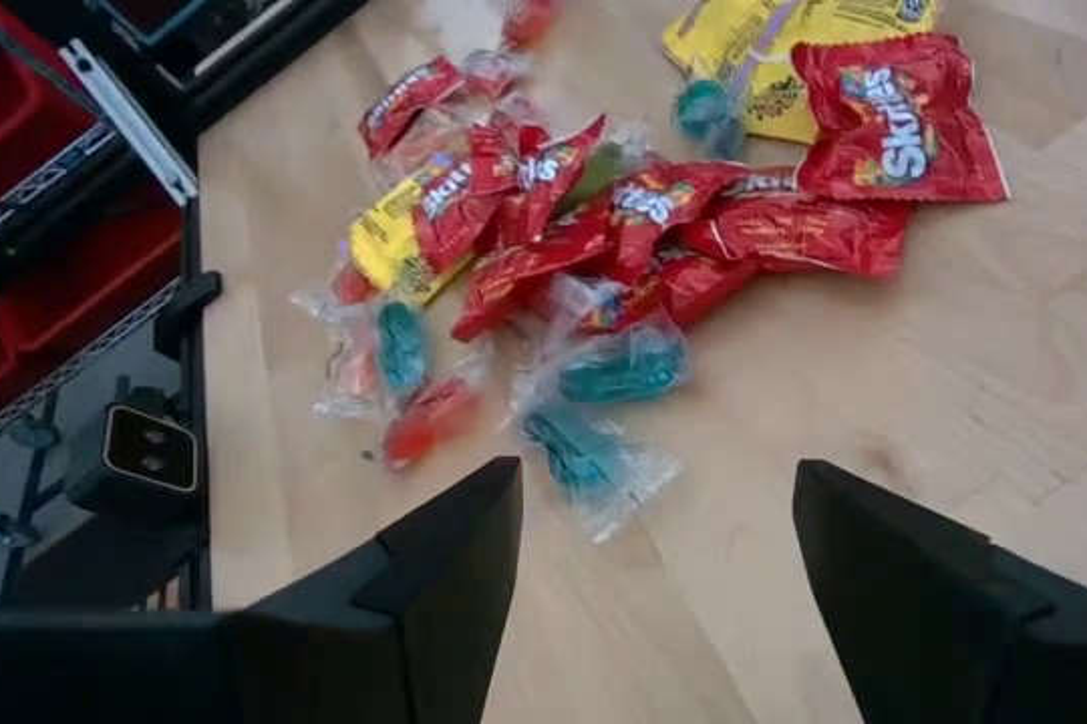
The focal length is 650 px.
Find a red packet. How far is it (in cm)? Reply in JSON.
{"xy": [433, 79], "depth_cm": 42.6}
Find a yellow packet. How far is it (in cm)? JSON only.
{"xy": [729, 41], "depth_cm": 31.9}
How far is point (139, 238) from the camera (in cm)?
154.4
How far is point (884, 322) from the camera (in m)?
0.22
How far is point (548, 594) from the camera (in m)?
0.22
